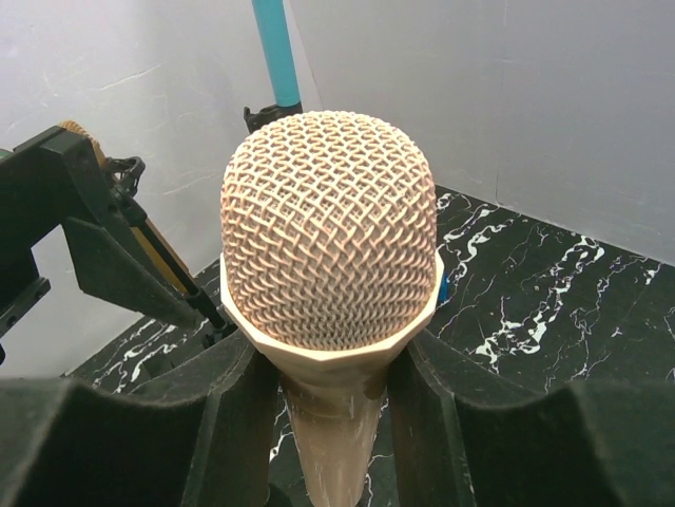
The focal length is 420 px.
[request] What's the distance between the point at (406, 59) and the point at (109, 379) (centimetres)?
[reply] 68.5 cm
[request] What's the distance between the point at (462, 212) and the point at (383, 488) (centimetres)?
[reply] 44.2 cm
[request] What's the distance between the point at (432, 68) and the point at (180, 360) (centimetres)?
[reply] 58.5 cm
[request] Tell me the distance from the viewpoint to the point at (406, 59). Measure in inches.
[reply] 25.3 in
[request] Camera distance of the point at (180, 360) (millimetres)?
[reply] 632 mm
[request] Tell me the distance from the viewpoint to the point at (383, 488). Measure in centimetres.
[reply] 43.4 cm
